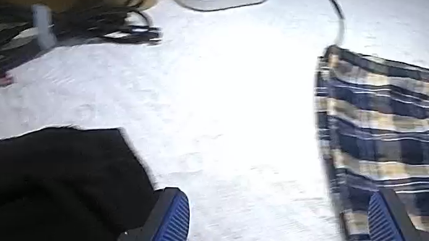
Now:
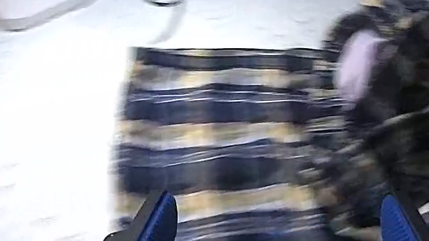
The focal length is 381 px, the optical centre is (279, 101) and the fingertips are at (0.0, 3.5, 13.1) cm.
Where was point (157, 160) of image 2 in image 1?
[359, 134]
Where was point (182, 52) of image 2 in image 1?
[364, 57]
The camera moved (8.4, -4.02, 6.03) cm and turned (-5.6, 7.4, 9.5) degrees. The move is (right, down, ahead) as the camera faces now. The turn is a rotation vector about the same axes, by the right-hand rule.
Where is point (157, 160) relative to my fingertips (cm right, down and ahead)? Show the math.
Same point in image 1: (359, 134)
Lens distortion: small
With the camera's turn undone = (359, 134) rotated by (5.6, -7.4, -9.5) degrees = (310, 87)
Shift in x = 310 - 157 = 153 px
Pixels from centre = 310 - 279 = 31 px
Depth = (focal length * move right - pixels from centre * move ahead) / shift = (381 * 8.4 - 31 * 6.03) / 153 = (3200.4 - 186.93) / 153 = 3013.47 / 153 = 19.7 cm
Right of the camera ~ -6.6 cm
Down from the camera ~ 3.2 cm
From the fingertips = (right, down, depth) - fingertips = (-6.6, 3.2, 19.7) - (0.0, 3.5, 13.1) = (-6.6, -0.3, 6.6) cm
Would closing now pinch that exact spot? no
